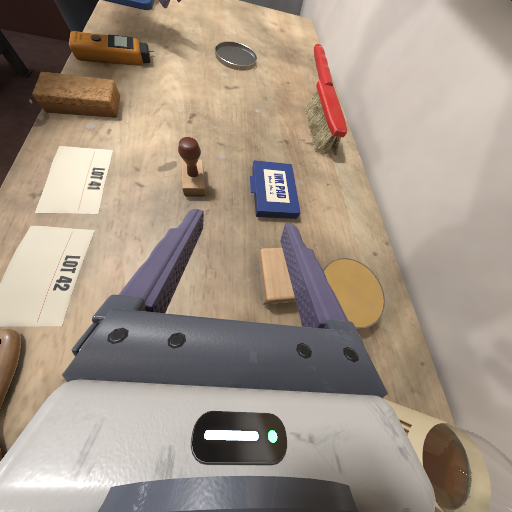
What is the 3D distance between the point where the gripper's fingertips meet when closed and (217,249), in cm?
14.1

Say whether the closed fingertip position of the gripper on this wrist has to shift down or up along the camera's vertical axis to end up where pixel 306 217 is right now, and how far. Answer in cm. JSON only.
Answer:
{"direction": "up", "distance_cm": 4.4}

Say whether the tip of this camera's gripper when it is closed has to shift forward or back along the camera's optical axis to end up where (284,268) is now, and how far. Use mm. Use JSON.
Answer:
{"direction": "forward", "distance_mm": 102}

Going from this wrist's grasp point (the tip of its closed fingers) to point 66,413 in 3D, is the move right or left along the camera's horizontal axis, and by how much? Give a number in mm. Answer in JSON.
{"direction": "left", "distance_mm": 26}

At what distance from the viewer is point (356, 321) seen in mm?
263

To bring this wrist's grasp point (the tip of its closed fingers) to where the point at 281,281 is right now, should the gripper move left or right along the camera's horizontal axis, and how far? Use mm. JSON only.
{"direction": "right", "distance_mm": 44}

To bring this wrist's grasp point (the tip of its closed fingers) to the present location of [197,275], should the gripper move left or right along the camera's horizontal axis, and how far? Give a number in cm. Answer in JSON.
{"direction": "left", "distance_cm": 7.3}

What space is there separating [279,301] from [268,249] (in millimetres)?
73

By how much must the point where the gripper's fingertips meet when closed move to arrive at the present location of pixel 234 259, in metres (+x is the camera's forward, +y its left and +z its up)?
(0.130, 0.022, -0.031)

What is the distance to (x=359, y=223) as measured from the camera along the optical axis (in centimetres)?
36.9

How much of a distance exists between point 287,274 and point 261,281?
0.125 feet

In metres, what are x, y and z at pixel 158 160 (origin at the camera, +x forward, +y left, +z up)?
(0.340, 0.169, 0.166)

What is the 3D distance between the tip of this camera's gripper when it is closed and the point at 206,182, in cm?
21.6

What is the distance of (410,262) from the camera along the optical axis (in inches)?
13.11

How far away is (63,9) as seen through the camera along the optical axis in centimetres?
130.0

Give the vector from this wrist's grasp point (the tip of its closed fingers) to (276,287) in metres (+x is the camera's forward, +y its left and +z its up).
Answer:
(0.090, -0.037, -0.066)

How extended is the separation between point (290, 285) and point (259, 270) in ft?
0.173

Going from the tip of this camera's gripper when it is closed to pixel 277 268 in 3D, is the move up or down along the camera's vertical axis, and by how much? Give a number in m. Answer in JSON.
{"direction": "down", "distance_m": 0.042}

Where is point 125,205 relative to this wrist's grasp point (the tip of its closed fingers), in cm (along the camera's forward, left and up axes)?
(13.1, 18.8, 5.1)

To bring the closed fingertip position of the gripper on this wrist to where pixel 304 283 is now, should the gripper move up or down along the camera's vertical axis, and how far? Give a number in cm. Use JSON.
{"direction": "down", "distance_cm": 4.0}
